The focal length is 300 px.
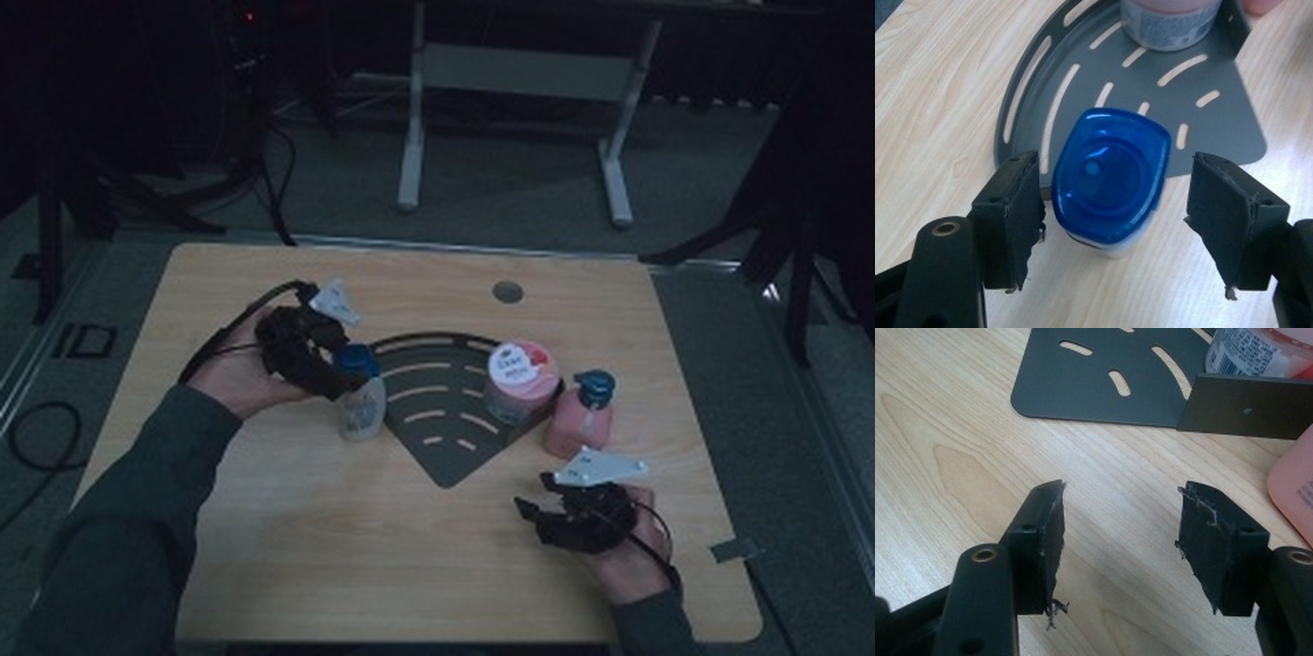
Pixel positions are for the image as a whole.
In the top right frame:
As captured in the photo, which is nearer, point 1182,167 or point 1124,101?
point 1182,167

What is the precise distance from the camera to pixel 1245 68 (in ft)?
0.919

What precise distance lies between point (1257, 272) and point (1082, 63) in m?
0.259

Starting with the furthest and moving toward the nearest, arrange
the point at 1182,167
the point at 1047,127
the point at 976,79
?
the point at 976,79, the point at 1047,127, the point at 1182,167

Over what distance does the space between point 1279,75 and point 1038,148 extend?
231mm

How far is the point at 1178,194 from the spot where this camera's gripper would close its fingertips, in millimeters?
149

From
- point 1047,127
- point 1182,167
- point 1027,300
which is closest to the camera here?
point 1027,300

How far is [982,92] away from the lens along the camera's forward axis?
29.7 cm

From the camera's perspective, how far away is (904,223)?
260 mm

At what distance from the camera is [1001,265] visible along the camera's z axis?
0.076 m

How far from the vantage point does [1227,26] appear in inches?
11.04

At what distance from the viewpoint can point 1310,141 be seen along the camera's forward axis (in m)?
0.254

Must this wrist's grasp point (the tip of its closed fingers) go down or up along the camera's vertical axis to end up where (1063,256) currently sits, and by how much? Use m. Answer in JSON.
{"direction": "down", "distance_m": 0.067}

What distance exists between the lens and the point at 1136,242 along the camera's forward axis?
0.239 m

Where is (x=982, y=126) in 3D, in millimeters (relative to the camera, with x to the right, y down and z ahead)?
(-108, -36, 285)

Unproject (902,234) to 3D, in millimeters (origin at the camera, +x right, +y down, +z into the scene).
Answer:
(-169, 62, 257)

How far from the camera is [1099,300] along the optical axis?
0.228 metres

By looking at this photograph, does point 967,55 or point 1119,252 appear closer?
point 1119,252

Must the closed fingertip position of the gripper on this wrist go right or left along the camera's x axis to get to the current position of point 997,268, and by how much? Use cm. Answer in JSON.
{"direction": "left", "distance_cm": 3.2}

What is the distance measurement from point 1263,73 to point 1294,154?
0.270ft

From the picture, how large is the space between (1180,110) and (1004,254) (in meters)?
0.233

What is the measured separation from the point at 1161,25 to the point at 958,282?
0.263 m

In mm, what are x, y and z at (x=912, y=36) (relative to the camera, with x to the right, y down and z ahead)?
(-205, -144, 329)

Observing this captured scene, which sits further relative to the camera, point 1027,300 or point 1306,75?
point 1306,75

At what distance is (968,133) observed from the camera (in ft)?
0.931

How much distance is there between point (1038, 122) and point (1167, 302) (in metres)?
0.188

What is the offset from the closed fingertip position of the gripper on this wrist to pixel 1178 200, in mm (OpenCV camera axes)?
(62, 22, 133)
